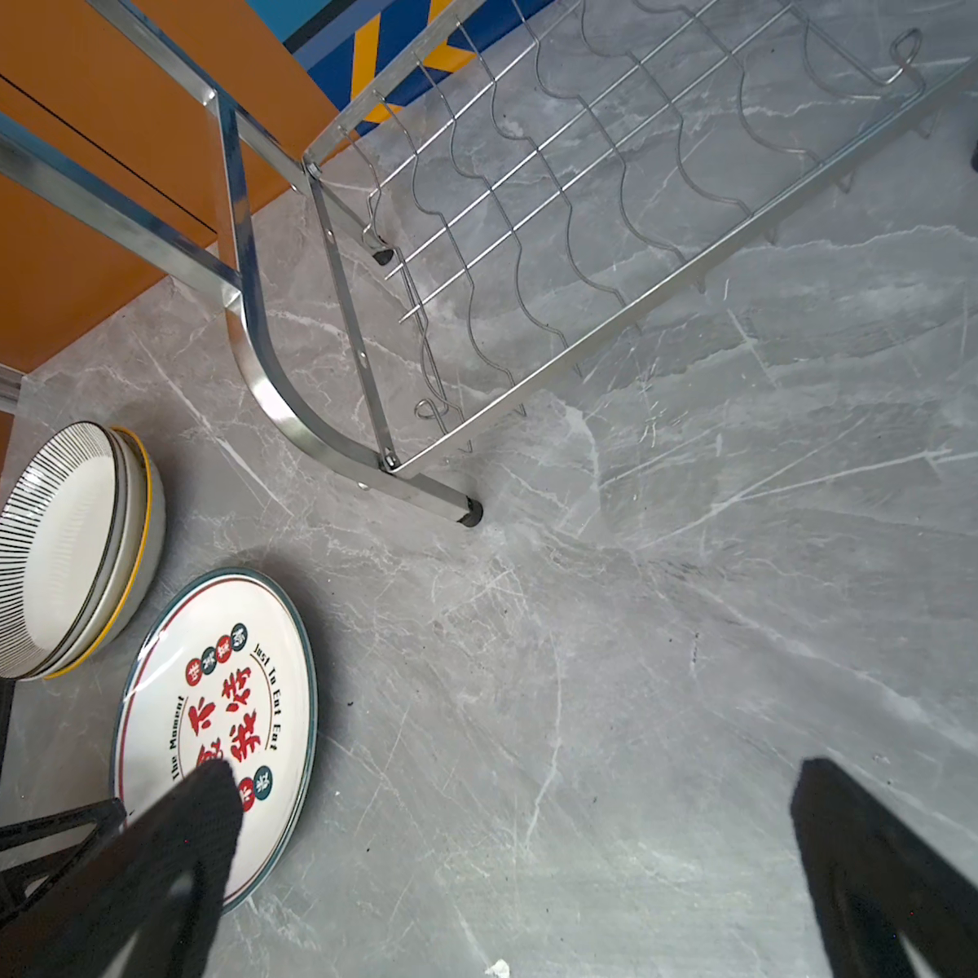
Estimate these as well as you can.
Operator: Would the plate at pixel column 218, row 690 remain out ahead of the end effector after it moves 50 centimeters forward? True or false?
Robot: False.
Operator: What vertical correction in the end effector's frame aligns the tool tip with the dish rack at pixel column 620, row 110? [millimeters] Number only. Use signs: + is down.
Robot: -130
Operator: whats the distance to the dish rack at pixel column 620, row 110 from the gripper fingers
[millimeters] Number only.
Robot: 403
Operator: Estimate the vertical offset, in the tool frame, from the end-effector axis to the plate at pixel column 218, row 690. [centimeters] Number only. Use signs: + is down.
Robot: +21.2
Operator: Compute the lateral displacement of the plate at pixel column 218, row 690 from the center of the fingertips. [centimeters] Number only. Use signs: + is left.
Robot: +22.0
